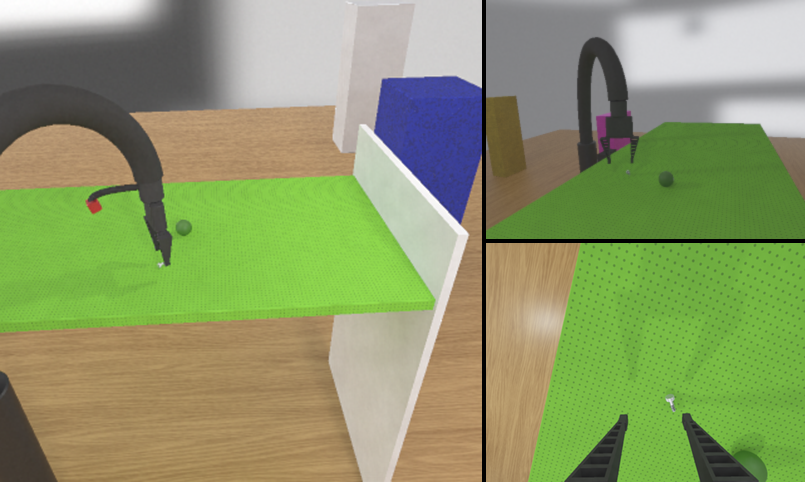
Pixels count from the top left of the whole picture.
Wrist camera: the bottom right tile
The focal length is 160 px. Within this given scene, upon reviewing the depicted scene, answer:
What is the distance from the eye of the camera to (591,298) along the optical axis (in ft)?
0.598

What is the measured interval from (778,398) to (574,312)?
0.287 meters

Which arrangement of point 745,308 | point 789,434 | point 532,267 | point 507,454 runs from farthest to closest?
point 507,454 → point 532,267 → point 789,434 → point 745,308

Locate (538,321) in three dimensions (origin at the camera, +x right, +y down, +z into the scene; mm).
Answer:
(-763, -297, 1112)

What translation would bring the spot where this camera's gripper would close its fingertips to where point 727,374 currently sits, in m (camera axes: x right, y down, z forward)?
(0.096, -0.048, 0.022)

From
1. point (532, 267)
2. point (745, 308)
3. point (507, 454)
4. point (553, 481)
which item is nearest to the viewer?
point (745, 308)

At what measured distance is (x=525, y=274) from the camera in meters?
1.023

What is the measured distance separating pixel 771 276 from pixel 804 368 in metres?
0.122

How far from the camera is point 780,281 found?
0.551ft

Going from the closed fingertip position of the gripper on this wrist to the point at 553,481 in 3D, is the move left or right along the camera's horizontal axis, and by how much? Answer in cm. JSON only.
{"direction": "left", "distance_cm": 17.7}

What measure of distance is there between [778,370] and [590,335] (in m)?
0.242

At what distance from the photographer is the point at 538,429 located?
4.625ft

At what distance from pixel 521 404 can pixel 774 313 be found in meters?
1.732

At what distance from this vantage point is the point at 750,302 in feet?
0.575

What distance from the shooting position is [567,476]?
0.897ft

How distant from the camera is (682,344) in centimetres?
19.3

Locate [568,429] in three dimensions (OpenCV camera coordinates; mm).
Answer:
(-120, 105, 242)

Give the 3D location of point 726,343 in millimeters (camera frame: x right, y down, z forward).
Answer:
(99, -23, 191)

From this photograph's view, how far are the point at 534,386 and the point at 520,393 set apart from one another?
0.149 m

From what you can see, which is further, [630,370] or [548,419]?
[548,419]

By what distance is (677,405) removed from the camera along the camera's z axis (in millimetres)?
220

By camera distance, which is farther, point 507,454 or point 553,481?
point 507,454

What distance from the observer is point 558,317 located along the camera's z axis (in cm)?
109.7

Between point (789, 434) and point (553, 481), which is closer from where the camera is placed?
point (789, 434)

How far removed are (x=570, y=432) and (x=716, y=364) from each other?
0.239 m

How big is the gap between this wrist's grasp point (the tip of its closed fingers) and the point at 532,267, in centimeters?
130.4

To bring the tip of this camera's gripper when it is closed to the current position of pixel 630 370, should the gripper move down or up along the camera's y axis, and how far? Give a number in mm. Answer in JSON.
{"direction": "up", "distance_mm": 53}
